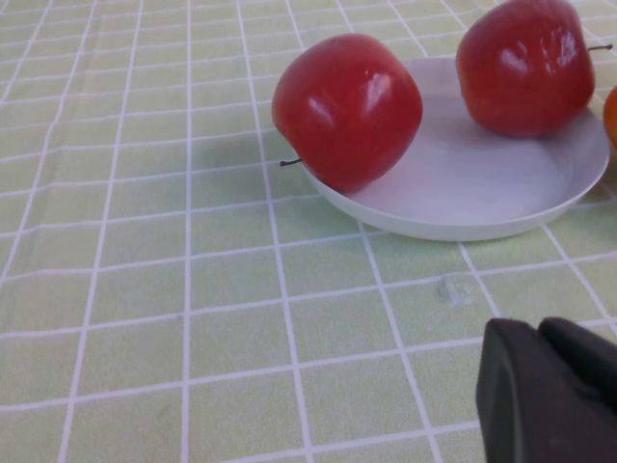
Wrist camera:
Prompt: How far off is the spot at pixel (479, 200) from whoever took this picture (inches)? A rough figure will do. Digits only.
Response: 13

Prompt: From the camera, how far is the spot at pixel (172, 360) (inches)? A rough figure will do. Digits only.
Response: 11

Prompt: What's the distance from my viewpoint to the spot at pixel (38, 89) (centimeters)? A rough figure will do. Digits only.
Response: 48

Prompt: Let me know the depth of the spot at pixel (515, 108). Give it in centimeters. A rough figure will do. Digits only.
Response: 34

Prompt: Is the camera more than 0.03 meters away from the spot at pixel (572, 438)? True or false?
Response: true

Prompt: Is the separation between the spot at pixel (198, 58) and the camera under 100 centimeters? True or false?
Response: true

